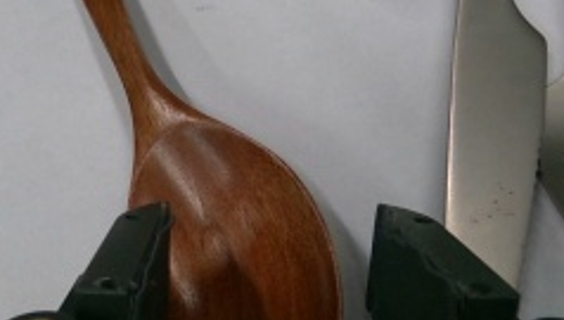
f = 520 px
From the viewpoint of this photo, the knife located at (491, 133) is 11.9 cm away.
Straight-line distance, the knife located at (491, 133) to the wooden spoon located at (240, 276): 6.8 cm.
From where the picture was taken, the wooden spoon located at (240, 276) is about 8.3 cm away.
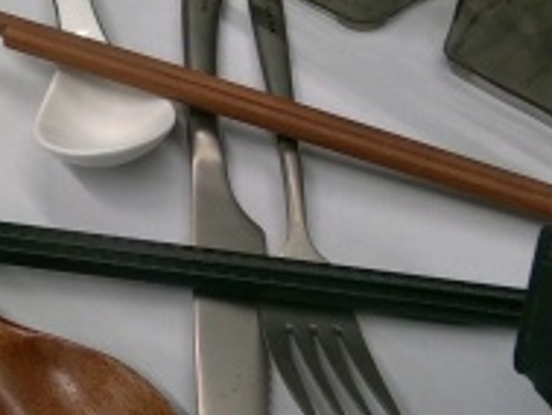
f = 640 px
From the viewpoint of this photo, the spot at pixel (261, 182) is 19.1 cm away.
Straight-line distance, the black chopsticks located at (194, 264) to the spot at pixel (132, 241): 1.7 cm.
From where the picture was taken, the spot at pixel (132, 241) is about 16.3 cm away.
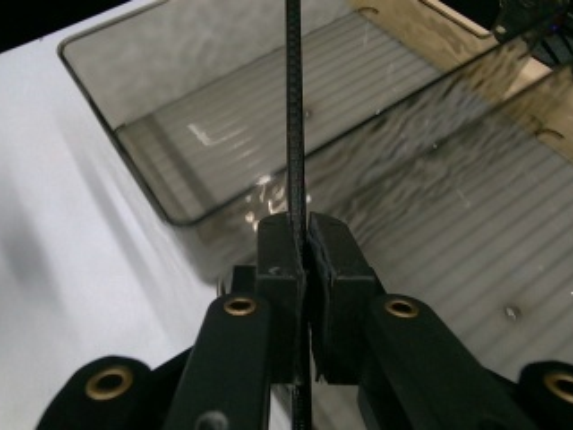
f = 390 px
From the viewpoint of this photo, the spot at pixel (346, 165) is 20.1 cm away.
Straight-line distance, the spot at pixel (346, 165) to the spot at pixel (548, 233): 13.7 cm.
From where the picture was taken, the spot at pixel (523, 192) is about 25.6 cm away.
